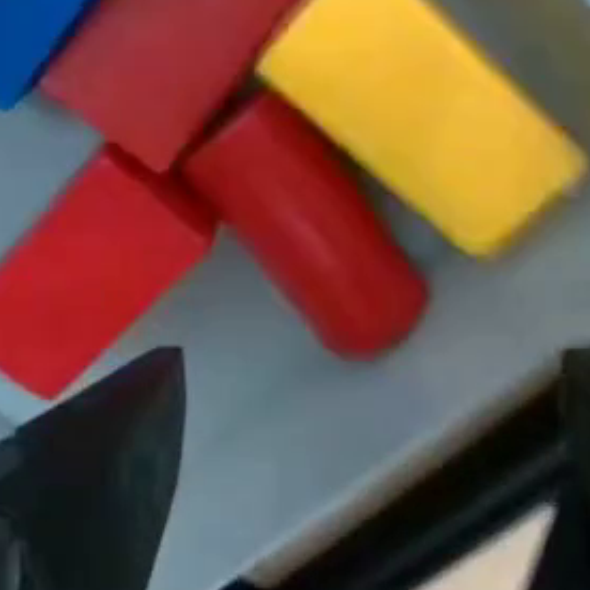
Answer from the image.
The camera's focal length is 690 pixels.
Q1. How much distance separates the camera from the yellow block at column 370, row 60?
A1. 136 mm

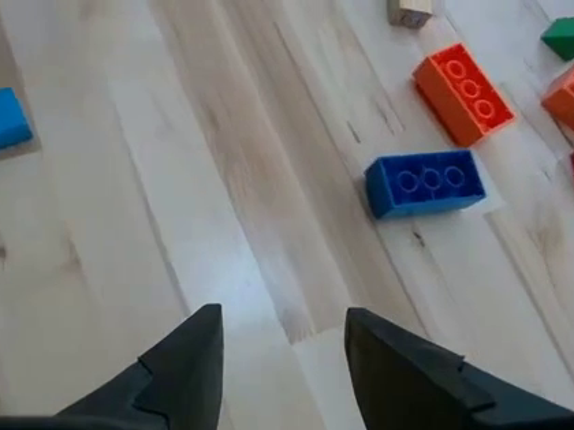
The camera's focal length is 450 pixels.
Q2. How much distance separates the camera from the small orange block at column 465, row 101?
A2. 286 mm

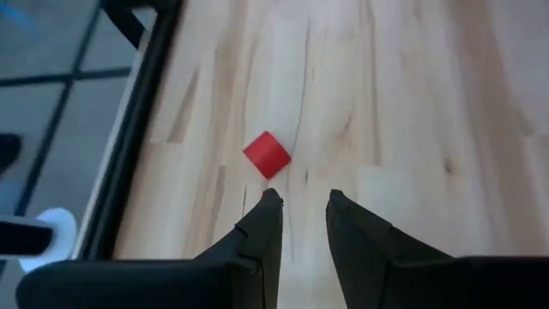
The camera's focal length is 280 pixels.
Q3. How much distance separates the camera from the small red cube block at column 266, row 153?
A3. 236 mm

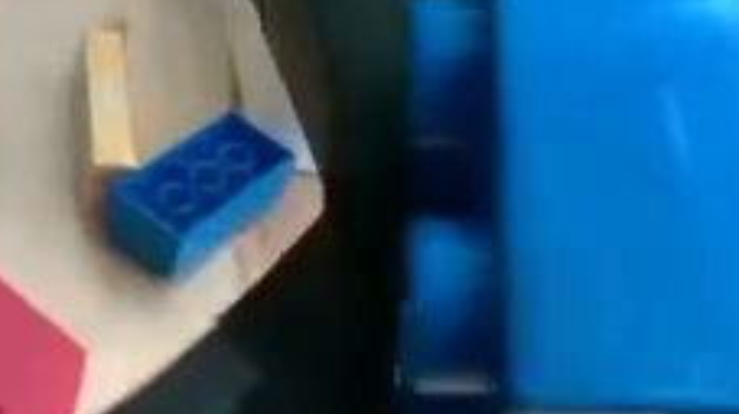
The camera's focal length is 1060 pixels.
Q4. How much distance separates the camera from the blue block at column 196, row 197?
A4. 350 mm

